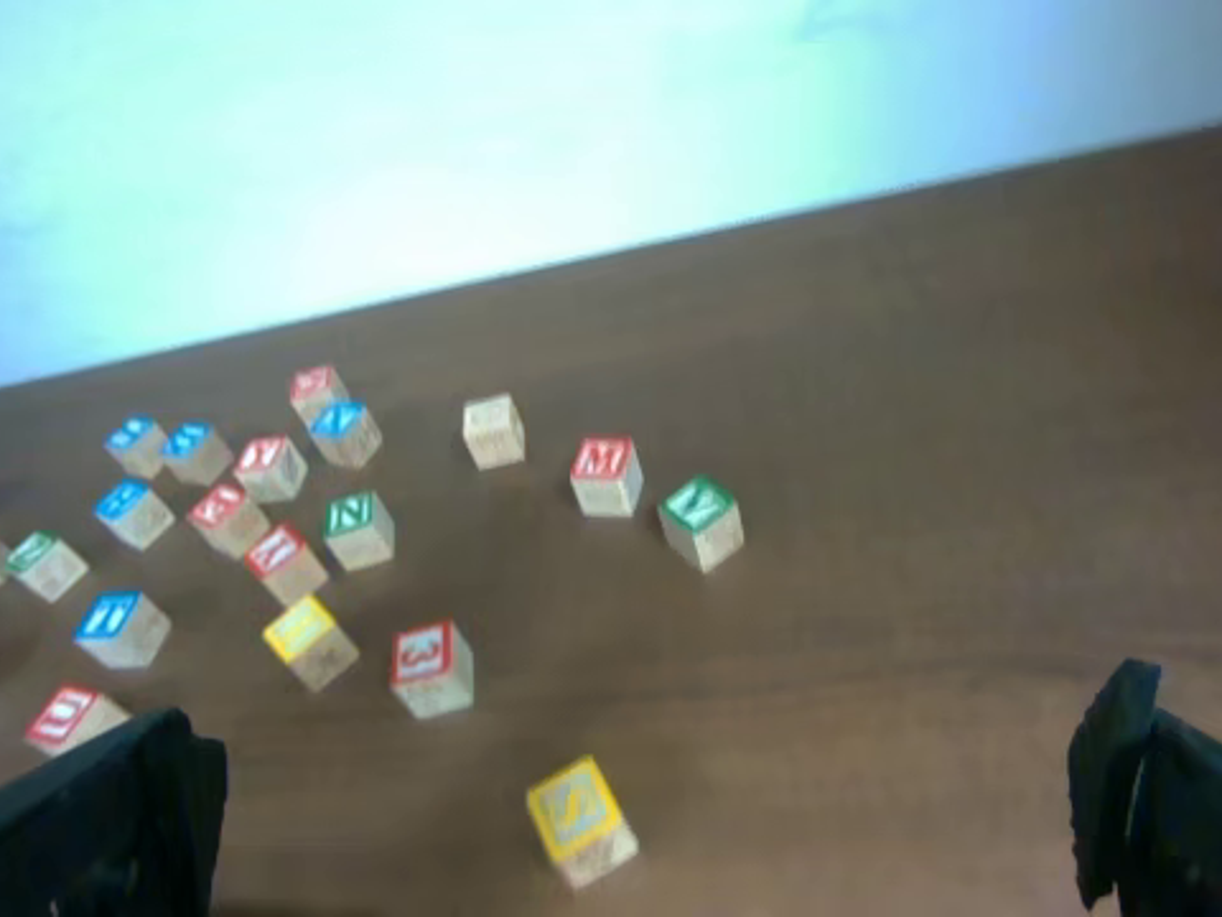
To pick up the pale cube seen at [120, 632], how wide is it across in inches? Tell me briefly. Something like 1.7 inches.
